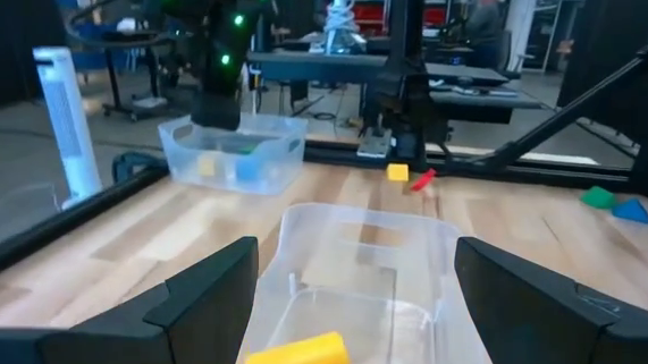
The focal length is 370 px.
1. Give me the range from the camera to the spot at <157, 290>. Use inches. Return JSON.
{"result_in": 2.8}
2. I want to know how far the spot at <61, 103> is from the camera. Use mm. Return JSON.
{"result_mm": 1984}
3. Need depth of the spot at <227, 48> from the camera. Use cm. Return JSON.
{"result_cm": 44.7}
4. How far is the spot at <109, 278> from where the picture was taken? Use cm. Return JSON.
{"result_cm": 33.1}
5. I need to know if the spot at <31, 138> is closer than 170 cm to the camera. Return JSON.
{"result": false}
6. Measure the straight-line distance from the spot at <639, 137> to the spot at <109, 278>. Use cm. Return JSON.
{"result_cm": 70.0}
